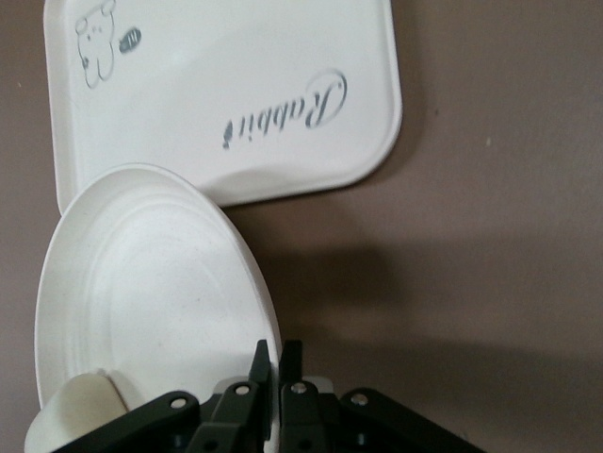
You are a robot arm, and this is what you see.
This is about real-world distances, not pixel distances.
(1) Now find how far the spot at pixel (187,223) is from the spot at pixel (100,220).
Solution: 7.1 centimetres.
(2) Camera-to-spot at pixel (529,373) range?
Solution: 15.1 centimetres.
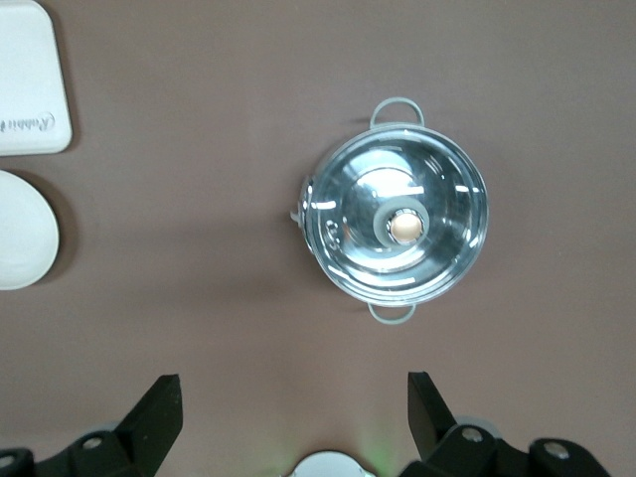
(3) Now find how far the spot at pixel (33,227) is from the spot at pixel (272,396).
Solution: 50.6 centimetres.
(4) Camera-to-spot at pixel (547,218) range?
Solution: 64.4 centimetres.
